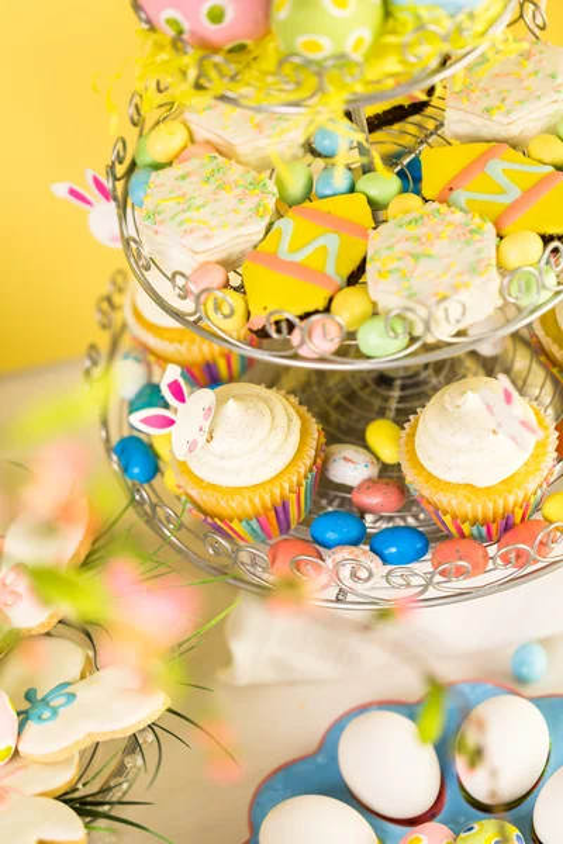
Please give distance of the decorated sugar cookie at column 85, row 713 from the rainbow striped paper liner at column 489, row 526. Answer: It's about 211 mm.
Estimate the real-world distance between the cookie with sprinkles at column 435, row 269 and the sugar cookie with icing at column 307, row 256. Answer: It comes to 59 mm.
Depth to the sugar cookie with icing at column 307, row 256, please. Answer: Around 653 mm.
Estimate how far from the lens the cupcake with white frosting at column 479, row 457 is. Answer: 683 mm from the camera.
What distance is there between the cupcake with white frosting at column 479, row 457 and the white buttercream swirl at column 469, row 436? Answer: I'd say 11 mm.
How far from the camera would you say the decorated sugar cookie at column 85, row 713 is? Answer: 655 mm.
